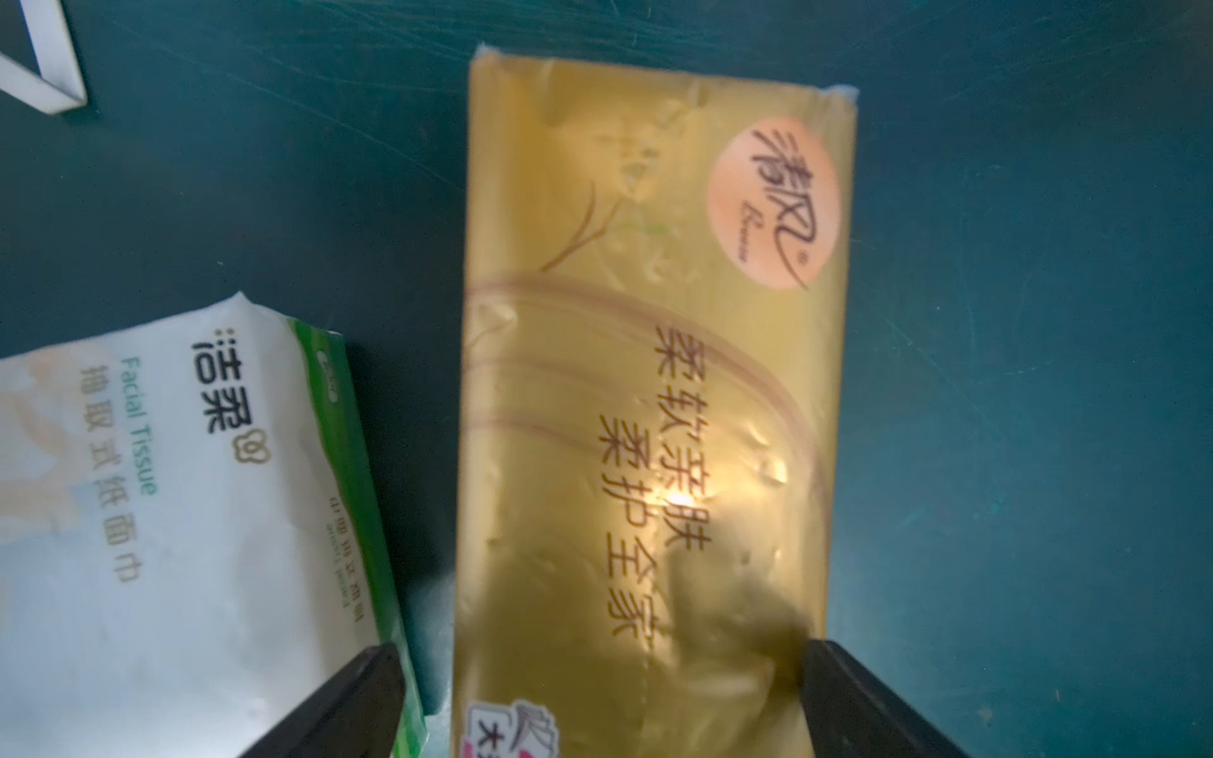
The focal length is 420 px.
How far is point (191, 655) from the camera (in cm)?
9.8
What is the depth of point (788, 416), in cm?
8.6
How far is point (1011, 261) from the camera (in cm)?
16.0
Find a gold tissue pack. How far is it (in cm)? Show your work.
Location: (659, 191)
Edge pixels: (462, 403), (836, 414)
Size in the image = √((836 − 462)² + (414 − 403)²) = 374 px
Physical size ≈ 7.8 cm
Distance = focal length × physical size / size in the image = 420 × 7.8 / 374 = 8.8 cm
